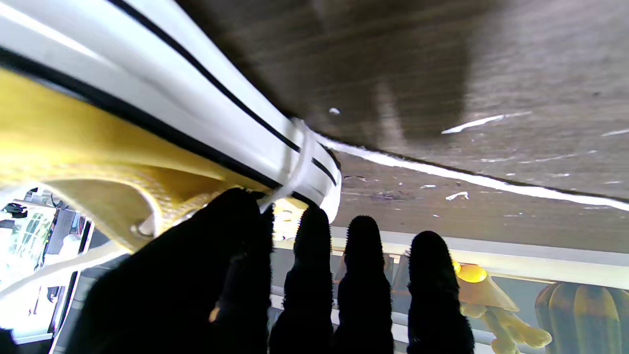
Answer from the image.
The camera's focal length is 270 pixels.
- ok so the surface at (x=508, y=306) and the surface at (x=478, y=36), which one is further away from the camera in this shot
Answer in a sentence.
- Of the two, the surface at (x=508, y=306) and the surface at (x=478, y=36), the farther is the surface at (x=508, y=306).
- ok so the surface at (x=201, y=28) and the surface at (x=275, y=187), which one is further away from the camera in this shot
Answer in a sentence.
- Of the two, the surface at (x=201, y=28) and the surface at (x=275, y=187), the farther is the surface at (x=275, y=187).
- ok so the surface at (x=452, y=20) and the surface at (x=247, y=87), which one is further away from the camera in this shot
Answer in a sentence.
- Of the two, the surface at (x=452, y=20) and the surface at (x=247, y=87), the farther is the surface at (x=247, y=87).
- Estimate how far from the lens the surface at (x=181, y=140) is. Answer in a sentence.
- In camera coordinates, the surface at (x=181, y=140) has a depth of 83mm.
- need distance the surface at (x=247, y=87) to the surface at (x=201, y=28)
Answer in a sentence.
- The straight-line distance between the surface at (x=247, y=87) and the surface at (x=201, y=28) is 23mm.
